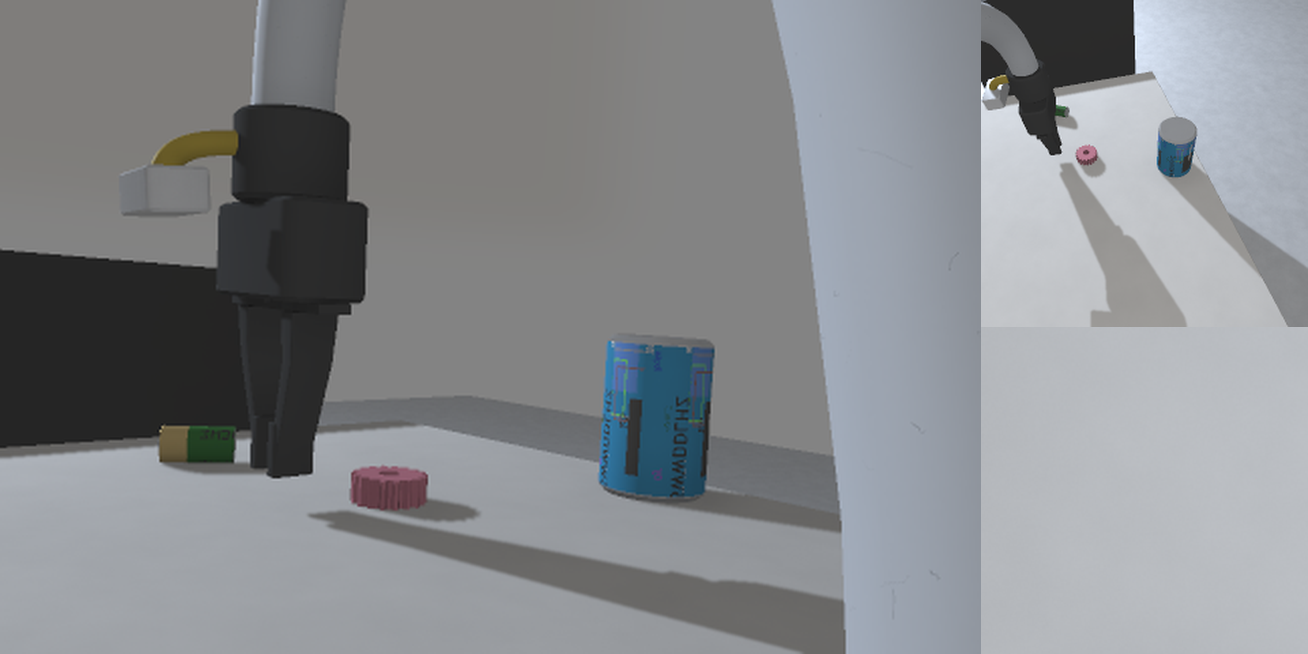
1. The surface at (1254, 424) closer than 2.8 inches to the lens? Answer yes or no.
no
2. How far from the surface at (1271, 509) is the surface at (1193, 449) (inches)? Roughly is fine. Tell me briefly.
My estimate is 1 inch.
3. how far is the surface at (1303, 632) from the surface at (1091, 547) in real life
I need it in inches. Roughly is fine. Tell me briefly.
I'd say 3 inches.
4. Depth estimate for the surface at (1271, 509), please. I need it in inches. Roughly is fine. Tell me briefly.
About 6 inches.
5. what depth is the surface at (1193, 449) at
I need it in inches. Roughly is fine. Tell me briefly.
6 inches.
